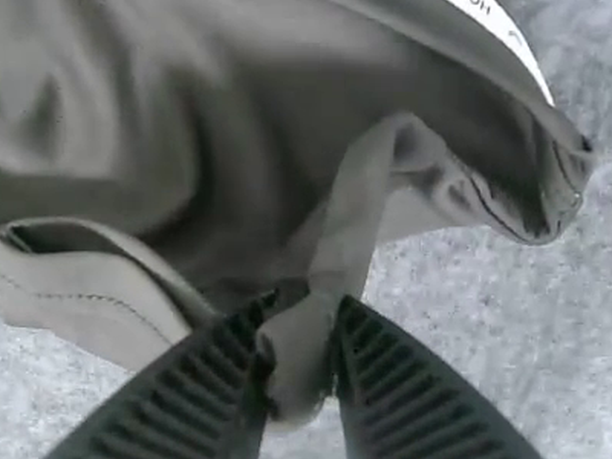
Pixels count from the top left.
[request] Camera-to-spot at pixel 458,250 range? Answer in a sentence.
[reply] Along the camera's viewing axis, the spot at pixel 458,250 is 8.3 inches out.
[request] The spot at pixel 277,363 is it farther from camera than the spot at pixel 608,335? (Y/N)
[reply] N
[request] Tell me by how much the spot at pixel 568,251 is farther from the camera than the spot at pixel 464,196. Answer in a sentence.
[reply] From the viewpoint, the spot at pixel 568,251 is farther than the spot at pixel 464,196 by approximately 1.4 inches.
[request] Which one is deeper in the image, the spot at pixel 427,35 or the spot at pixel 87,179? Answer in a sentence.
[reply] Of the spot at pixel 87,179 and the spot at pixel 427,35, the one with the larger depth is the spot at pixel 87,179.
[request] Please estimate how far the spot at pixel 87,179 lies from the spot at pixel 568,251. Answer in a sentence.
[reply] The distance separating the spot at pixel 87,179 and the spot at pixel 568,251 is roughly 5.6 inches.
